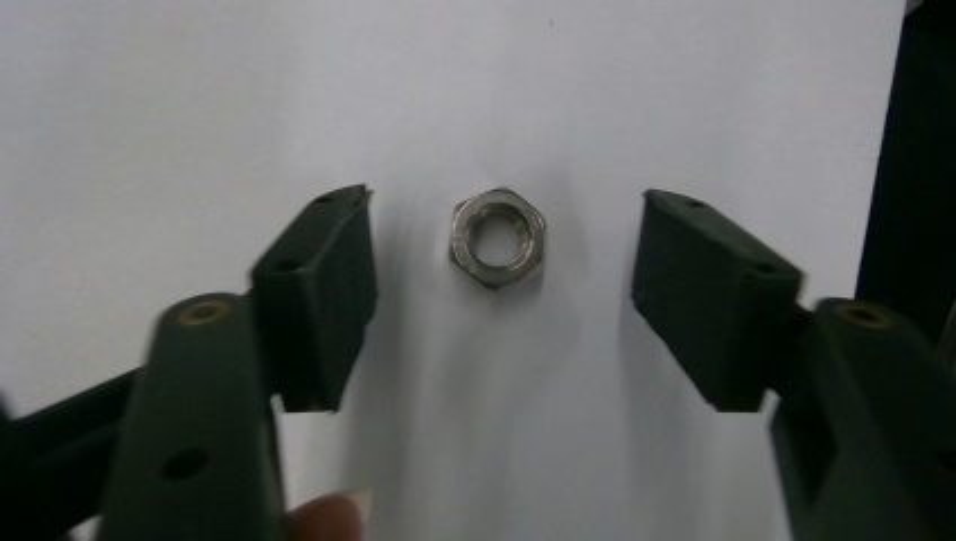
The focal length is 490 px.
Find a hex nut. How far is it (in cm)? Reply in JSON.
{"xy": [499, 204], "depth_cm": 11.0}
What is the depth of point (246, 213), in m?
0.115
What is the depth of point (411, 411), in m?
0.117
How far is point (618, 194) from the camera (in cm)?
12.5
